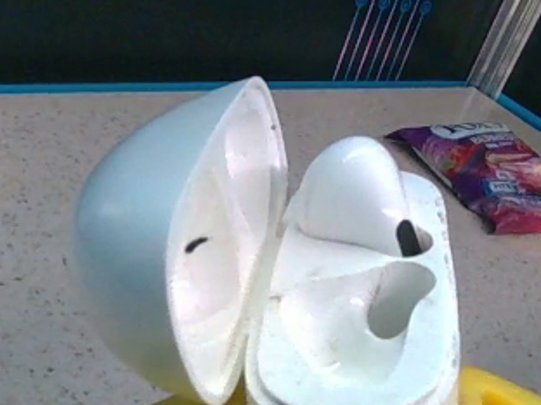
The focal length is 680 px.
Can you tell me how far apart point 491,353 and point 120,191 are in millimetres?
387

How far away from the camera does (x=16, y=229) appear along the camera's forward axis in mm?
380

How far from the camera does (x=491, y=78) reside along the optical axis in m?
0.90

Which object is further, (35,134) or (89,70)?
(89,70)

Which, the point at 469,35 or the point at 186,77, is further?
the point at 469,35

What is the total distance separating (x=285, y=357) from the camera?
0.209 feet

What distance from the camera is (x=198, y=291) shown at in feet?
0.22

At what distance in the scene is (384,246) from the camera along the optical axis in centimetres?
7.7

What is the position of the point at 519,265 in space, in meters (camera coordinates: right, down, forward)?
(0.192, 0.049, 0.507)

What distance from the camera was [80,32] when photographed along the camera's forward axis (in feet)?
1.78

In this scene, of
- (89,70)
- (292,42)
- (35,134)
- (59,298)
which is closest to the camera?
(59,298)

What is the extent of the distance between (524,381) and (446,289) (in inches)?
14.35

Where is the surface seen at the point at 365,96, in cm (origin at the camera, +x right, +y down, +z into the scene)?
(10.1, -11.4, 70.9)

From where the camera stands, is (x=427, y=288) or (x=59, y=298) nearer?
(x=427, y=288)

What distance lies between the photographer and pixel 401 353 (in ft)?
0.22

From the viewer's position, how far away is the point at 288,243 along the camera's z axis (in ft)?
0.26

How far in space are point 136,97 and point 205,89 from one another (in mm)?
93

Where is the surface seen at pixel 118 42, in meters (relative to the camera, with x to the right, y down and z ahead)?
(-0.124, -0.133, 0.568)

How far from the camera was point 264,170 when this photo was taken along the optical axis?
0.09 meters

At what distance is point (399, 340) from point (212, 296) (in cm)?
1.9

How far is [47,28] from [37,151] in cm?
12.8

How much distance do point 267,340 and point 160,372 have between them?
0.034 ft

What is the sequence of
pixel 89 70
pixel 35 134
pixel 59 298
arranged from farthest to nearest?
pixel 89 70, pixel 35 134, pixel 59 298
